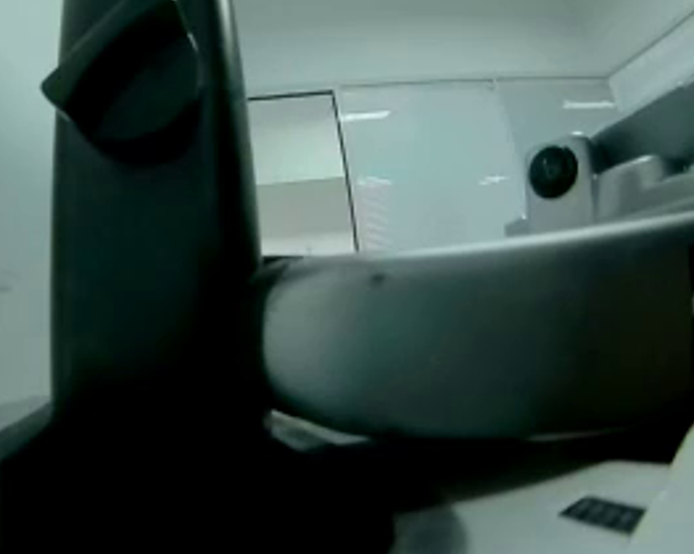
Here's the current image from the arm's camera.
camera to the surface at column 449, row 199 distance pls Roughly 2.86 meters.
please estimate depth for the surface at column 441, row 27 Roughly 2.85 meters.
How much is the distance from the surface at column 270, row 133 to the surface at column 22, row 236? Roughly 2.29 meters.
The surface at column 275, row 32 closer than the surface at column 22, row 236? Nope.
What's the distance between the surface at column 449, row 199 and the surface at column 412, row 146? Roughly 0.43 meters.
I'm wondering how far the surface at column 328, row 9 is from the surface at column 275, row 32. Roughly 0.45 meters.
